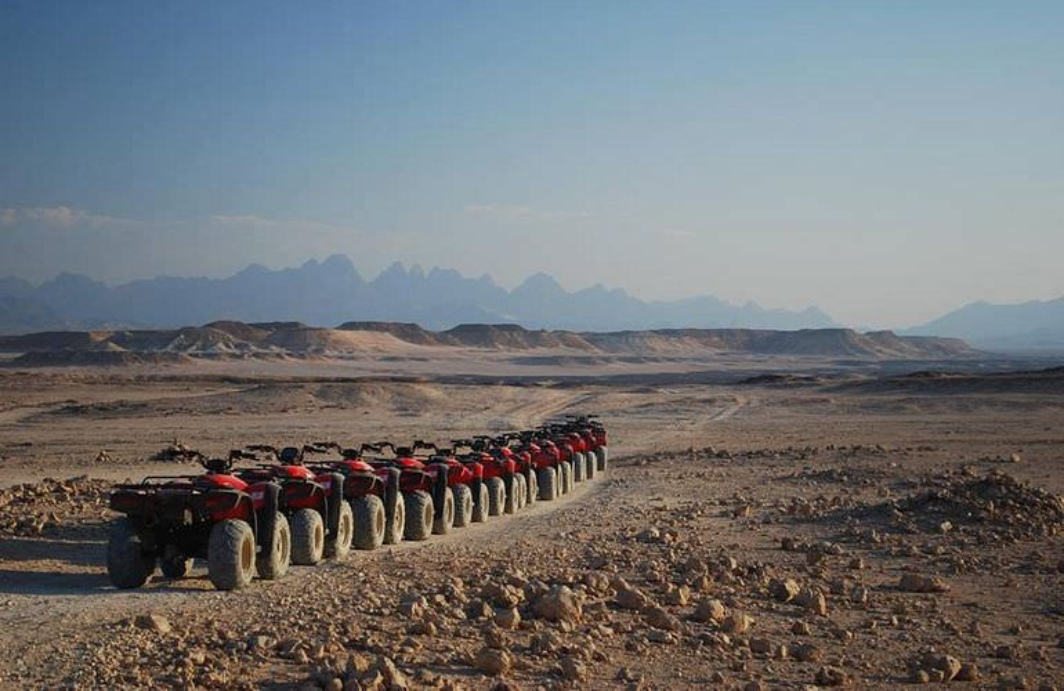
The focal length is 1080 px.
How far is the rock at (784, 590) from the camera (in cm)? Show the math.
Edge pixels: (768, 589), (801, 589)
Actual span ≈ 32.0 cm
Span in the image = 801 − 768 = 33 px
Distance from the camera = focal length × actual span ÷ span in the image = 1080 × 32.0 ÷ 33 = 1047.3 cm
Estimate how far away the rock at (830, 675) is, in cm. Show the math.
Edge pixels: (814, 676), (852, 680)
Actual span ≈ 28.3 cm
Span in the image = √((852 − 814)² + (680 − 676)²) = 38 px
Distance from the camera = focal length × actual span ÷ span in the image = 1080 × 28.3 ÷ 38 = 804.3 cm
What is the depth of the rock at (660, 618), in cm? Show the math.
Edge pixels: (644, 612), (680, 626)
Actual span ≈ 32.3 cm
Span in the image = √((680 − 644)² + (626 − 612)²) = 39 px
Distance from the camera = focal length × actual span ÷ span in the image = 1080 × 32.3 ÷ 39 = 894.5 cm
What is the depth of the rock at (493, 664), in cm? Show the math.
Edge pixels: (474, 662), (513, 662)
Actual span ≈ 27.0 cm
Span in the image = 513 − 474 = 39 px
Distance from the camera = focal length × actual span ÷ span in the image = 1080 × 27.0 ÷ 39 = 747.7 cm
